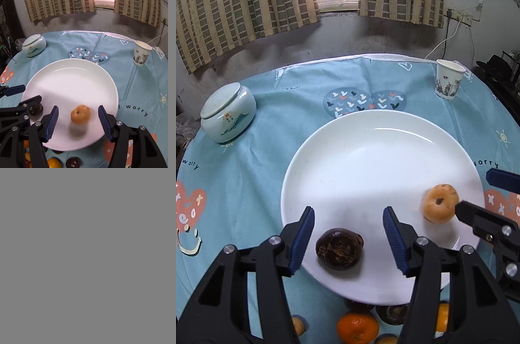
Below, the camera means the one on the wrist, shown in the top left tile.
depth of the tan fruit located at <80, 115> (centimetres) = 16.1
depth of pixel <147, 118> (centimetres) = 16.5
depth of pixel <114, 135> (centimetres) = 6.4
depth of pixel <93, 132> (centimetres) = 15.5
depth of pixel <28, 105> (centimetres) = 11.4
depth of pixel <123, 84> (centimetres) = 23.3
